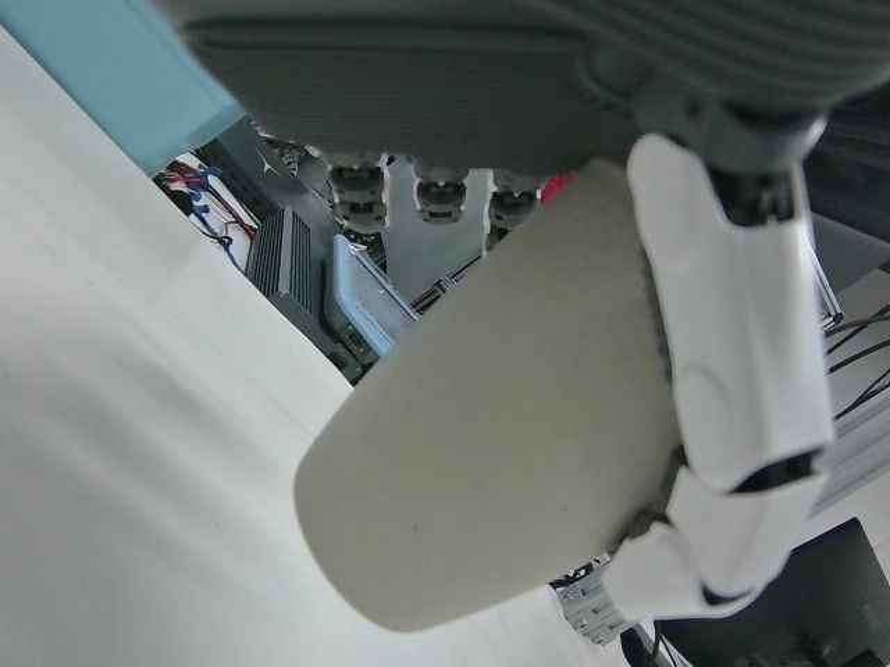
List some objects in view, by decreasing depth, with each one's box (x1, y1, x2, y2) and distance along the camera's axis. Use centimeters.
- black electronic device: [246, 207, 363, 382], 65.7 cm
- red object: [541, 172, 576, 204], 14.7 cm

